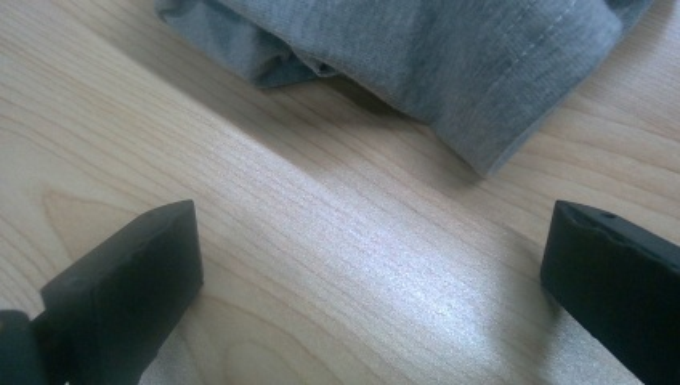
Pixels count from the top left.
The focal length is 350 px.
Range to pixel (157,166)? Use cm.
approximately 11.2 centimeters

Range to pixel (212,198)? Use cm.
approximately 10.7 centimeters

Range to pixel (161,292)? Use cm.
approximately 7.0 centimeters

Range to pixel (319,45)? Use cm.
approximately 9.1 centimeters

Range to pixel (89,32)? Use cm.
approximately 14.0 centimeters

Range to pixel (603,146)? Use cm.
approximately 11.5 centimeters

